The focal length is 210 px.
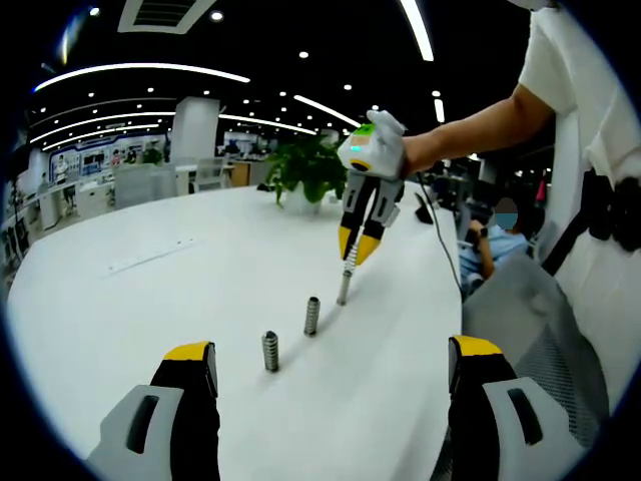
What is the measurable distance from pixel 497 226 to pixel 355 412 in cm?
127.0

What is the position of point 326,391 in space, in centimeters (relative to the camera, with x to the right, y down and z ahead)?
(-0.3, 15.5, 18.6)

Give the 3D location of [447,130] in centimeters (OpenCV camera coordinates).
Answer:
(17.9, -17.3, 25.1)

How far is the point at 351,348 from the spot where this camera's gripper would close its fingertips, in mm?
156

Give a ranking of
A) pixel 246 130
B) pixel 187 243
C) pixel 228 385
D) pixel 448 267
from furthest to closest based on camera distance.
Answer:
pixel 246 130, pixel 448 267, pixel 187 243, pixel 228 385

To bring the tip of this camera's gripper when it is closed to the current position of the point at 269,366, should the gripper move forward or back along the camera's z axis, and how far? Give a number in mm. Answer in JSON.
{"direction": "forward", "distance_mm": 79}

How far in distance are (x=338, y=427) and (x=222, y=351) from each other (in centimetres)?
15.6

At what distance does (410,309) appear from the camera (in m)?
0.338

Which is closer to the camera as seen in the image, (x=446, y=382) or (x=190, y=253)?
(x=446, y=382)

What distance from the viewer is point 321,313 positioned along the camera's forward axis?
0.307 meters

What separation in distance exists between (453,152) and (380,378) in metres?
0.329

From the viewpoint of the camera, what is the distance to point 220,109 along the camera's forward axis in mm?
4582

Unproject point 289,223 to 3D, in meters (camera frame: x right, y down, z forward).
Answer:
(-0.122, -0.067, 0.663)

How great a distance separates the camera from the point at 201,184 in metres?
2.505

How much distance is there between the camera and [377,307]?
13.21 inches

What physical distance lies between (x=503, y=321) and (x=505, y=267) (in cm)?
12.2

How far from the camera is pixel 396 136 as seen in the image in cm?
21.3

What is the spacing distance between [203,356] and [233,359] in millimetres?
157

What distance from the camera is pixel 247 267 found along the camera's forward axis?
15.55 inches

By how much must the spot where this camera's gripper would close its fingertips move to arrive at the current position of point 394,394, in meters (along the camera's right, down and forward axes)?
(0.069, 0.108, 0.070)

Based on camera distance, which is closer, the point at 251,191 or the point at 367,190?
the point at 367,190

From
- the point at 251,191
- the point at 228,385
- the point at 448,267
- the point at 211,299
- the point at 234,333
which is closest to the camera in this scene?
the point at 228,385

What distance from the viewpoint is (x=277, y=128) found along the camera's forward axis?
550.6cm

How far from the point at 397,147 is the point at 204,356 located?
0.263m

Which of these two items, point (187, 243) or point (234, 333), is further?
point (187, 243)

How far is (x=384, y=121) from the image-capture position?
0.209 meters

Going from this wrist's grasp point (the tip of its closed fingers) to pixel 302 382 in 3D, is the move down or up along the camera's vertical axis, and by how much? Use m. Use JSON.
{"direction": "down", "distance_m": 0.090}
